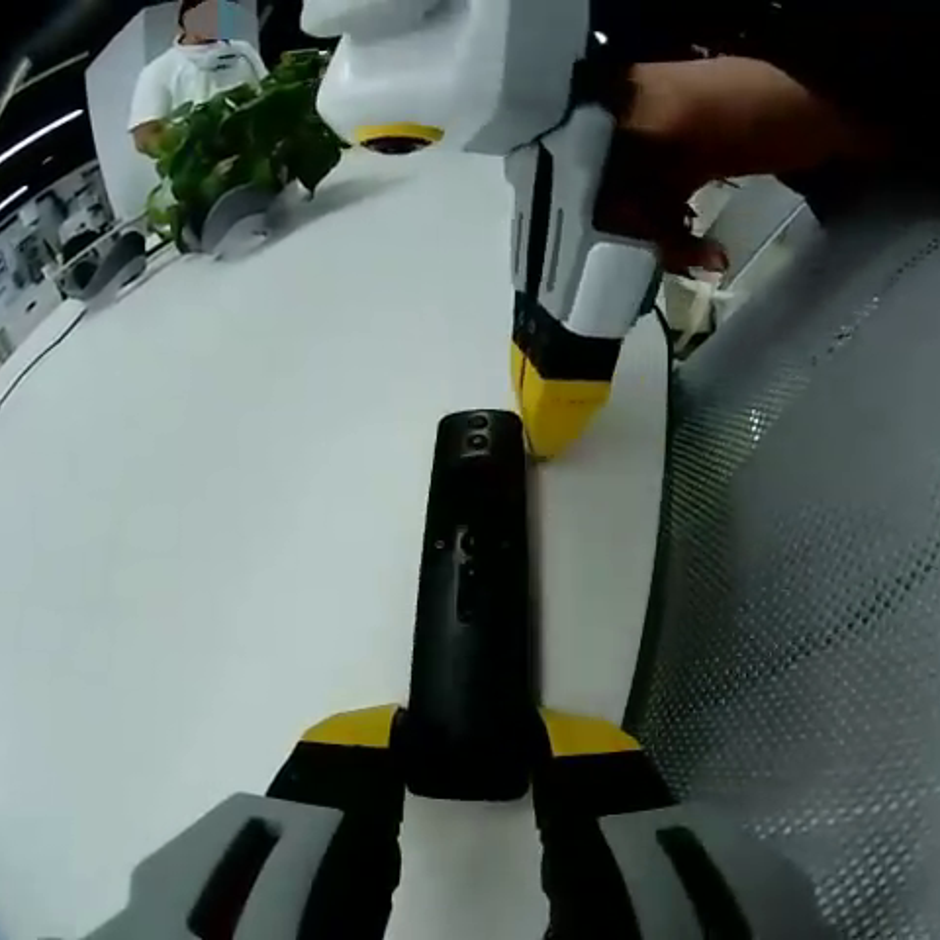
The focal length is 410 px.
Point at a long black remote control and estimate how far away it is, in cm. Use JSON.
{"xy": [472, 715], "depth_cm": 9.9}
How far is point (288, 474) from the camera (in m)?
0.181
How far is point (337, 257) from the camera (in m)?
0.330
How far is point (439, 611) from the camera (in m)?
0.121
